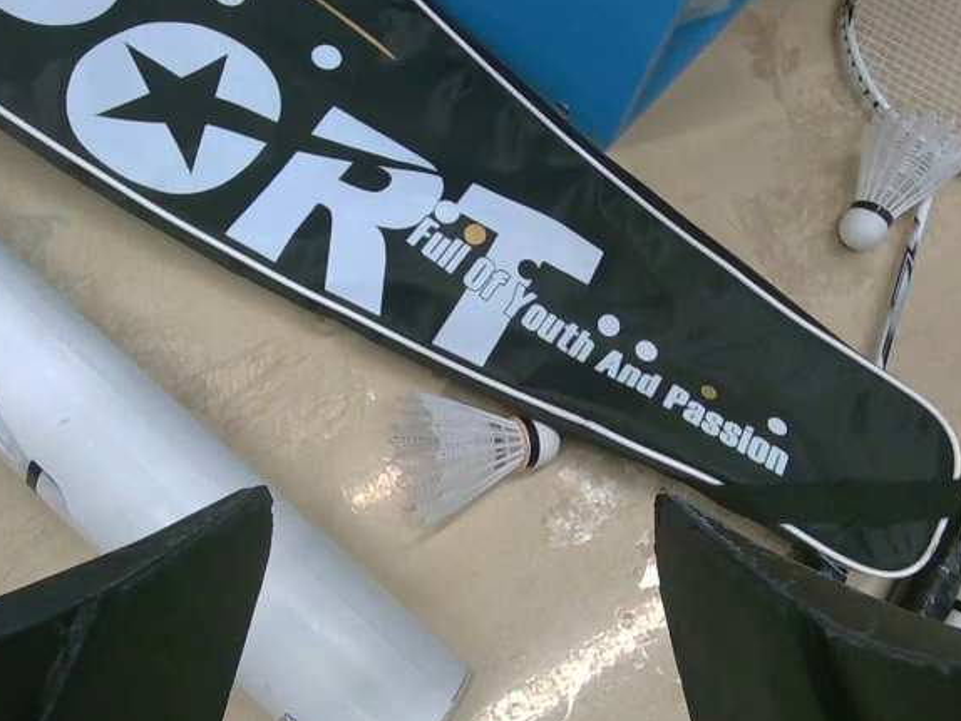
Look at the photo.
If paint floods the photo upward from the bottom, does the white shuttlecock at (457, 450) stay clear of it longer than the long white tube at (342, 664)?
Answer: yes
Suppose a check flags an error unless the long white tube at (342, 664) sits left of the gripper from the camera's view. Would the check pass?
Answer: yes
